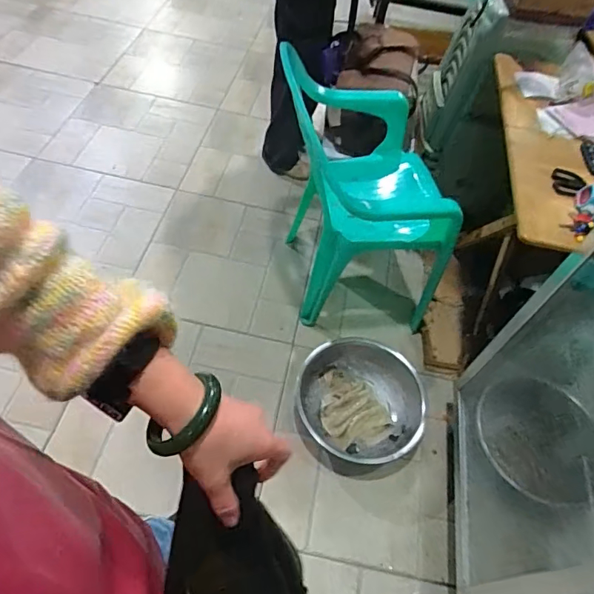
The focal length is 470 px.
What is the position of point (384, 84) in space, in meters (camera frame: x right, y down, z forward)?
(0.303, -0.739, 1.653)

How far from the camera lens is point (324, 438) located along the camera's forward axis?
1.38 m

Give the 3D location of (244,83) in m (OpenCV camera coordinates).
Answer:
(-0.261, -1.069, 2.375)

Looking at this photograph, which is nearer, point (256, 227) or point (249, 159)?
point (256, 227)

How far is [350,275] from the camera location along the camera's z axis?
5.898 feet

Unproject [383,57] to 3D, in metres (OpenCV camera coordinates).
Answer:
(0.310, -0.861, 1.705)

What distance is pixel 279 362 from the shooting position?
1545mm

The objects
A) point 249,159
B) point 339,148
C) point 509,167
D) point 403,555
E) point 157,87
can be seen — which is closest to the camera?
point 509,167

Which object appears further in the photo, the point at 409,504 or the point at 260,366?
the point at 260,366

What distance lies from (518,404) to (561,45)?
3.754 feet

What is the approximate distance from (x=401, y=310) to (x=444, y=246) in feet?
1.35

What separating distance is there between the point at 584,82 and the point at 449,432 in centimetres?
103.9

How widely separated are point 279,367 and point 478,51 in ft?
4.10

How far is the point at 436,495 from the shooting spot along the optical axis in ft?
4.40

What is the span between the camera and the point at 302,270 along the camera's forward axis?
5.961ft

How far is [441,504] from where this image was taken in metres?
1.33

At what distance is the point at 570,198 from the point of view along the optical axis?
104.3 centimetres

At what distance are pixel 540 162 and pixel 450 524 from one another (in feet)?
3.17

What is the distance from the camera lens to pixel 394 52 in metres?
1.70

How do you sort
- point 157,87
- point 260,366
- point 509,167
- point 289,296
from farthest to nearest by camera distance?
point 157,87, point 289,296, point 260,366, point 509,167

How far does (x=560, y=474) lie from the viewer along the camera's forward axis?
1423mm

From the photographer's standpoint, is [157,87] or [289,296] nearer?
[289,296]

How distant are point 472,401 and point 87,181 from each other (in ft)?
5.45
